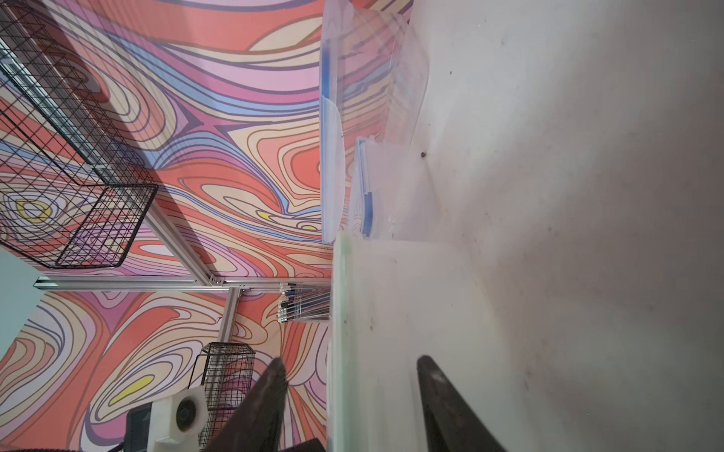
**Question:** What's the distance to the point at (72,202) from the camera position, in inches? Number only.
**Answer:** 20

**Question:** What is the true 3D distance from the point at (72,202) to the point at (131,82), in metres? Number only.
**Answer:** 0.32

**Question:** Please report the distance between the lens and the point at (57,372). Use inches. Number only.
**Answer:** 25

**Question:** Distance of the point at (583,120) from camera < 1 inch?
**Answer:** no

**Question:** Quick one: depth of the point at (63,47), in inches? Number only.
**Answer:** 13

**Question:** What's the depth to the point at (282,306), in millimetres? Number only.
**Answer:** 543

